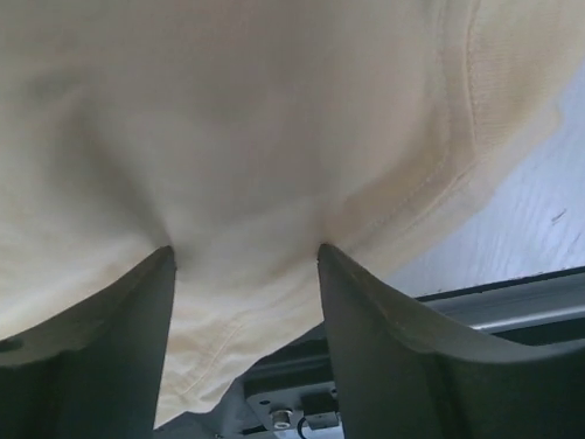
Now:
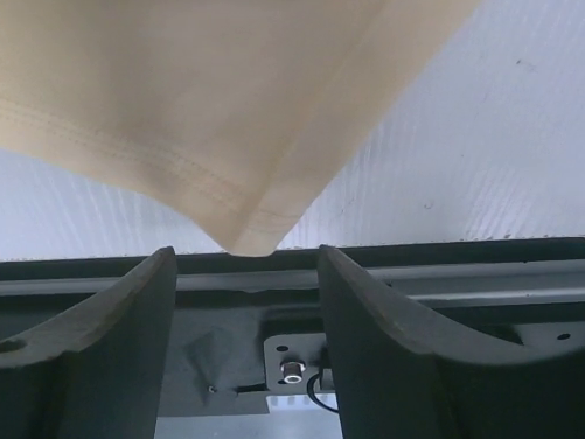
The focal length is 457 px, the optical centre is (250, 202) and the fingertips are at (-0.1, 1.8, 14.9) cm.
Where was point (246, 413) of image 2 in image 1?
out of view
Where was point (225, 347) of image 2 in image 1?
[220, 407]
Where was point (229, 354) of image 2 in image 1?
[224, 411]
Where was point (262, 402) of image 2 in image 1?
[271, 436]
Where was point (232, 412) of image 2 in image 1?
out of view
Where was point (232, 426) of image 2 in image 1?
out of view
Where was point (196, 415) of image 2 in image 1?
out of view
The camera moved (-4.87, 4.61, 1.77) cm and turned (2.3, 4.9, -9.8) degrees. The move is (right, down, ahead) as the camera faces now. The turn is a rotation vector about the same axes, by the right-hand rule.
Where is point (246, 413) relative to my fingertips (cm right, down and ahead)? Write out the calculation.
In image 1: out of view, so can't triangulate
Depth ~ 29.8 cm
Right of the camera ~ -0.2 cm
Down from the camera ~ 13.9 cm
From the fingertips = (right, down, depth) - fingertips = (-0.2, 13.9, 29.8) - (-0.1, 1.8, 14.9) = (-0.1, 12.1, 14.9) cm
Between the fingers? no
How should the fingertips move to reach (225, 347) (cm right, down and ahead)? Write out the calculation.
In image 1: (220, 407)
Lens distortion: small
Corrected for the turn = (220, 407) rotated by (-2.3, -4.9, 9.8) degrees = (142, 420)
Shift in x = 142 - 225 = -83 px
Pixels from centre = 142 - 250 = -108 px
Depth = (focal length * move right - pixels from centre * move ahead) / shift = (457 * (-4.87) - (-108) * 1.77) / (-83) = (-2225.59 - (-191.16)) / (-83) = -2034.43 / (-83) = 24.5 cm
Right of the camera = (x - centre x) * depth / focal length = (225 - 250) * 24.5 / 457 = -1.3 cm
Down from the camera = (y - centre y) * depth / focal length = (347 - 202) * 24.5 / 457 = 7.8 cm
From the fingertips = (right, down, depth) - fingertips = (-1.3, 7.8, 24.5) - (-0.1, 1.8, 14.9) = (-1.2, 6.0, 9.6) cm
Between the fingers? no
